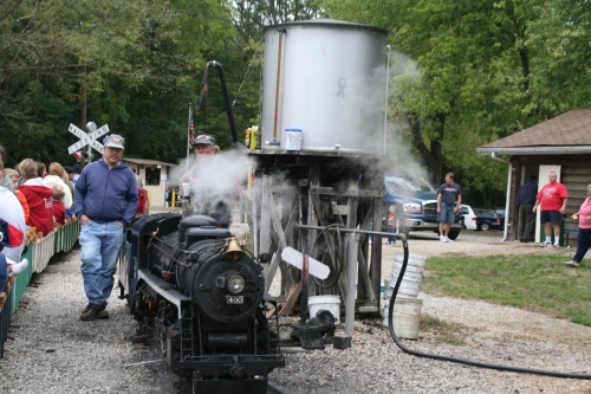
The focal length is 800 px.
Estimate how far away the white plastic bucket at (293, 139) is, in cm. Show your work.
Edge pixels: (293, 128), (293, 150)
Physical size ≈ 23.3 cm
Size in pixels = 150 - 128 = 22 px
Depth = focal length · physical size / size in pixels = 800 · 23.3 / 22 = 847.3 cm
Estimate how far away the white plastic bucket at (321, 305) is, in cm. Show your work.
Edge pixels: (308, 309), (340, 309)
Physical size ≈ 30.8 cm
Size in pixels = 340 - 308 = 32 px
Depth = focal length · physical size / size in pixels = 800 · 30.8 / 32 = 770.0 cm
